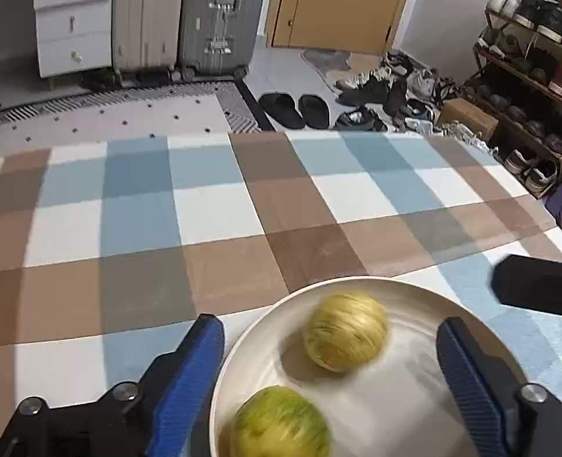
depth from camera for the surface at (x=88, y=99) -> 130.2cm
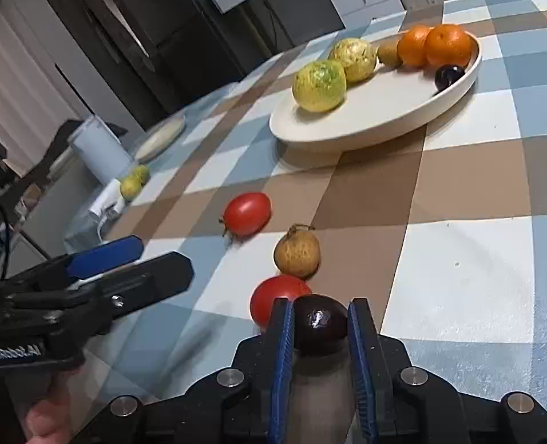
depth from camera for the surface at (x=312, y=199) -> 24.0cm
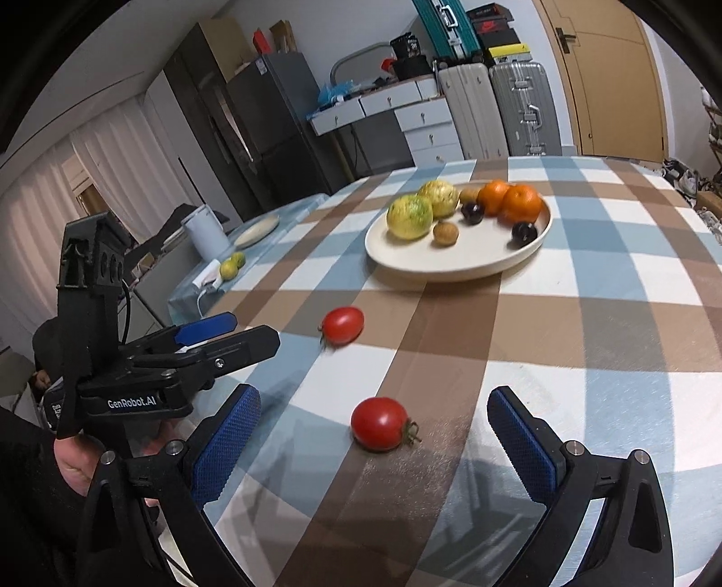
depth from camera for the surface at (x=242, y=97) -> 158.0cm
